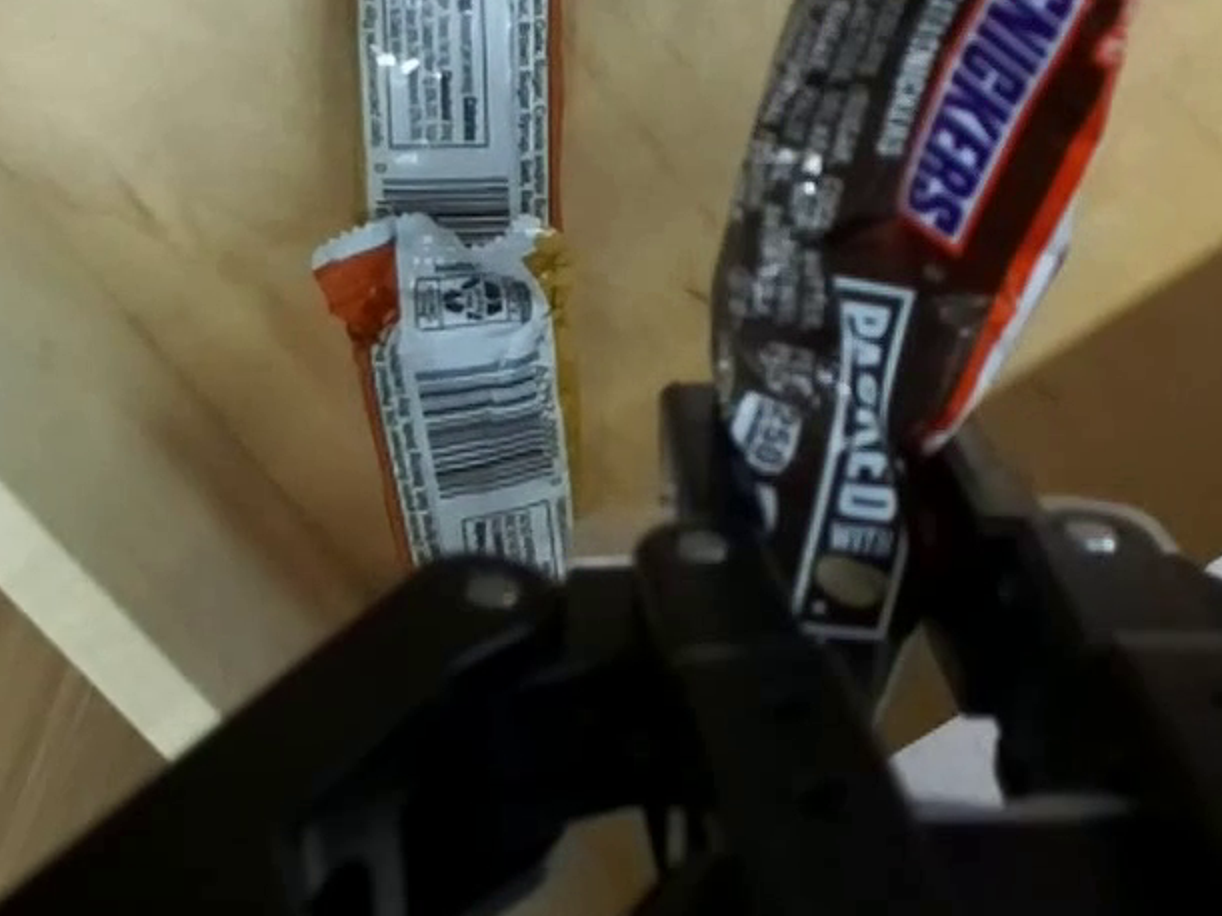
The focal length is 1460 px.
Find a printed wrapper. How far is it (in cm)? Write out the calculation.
Position in the image: (443, 303)
Endpoints: (366, 403), (571, 388)
Span in the image = √((571 − 366)² + (403 − 388)²) = 206 px
Physical span ≈ 3.9 cm
Distance = focal length × physical span / span in the image = 1460 × 3.9 / 206 = 27.6 cm
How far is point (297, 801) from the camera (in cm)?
9.6
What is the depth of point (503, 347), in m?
0.27
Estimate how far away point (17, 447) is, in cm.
24.1
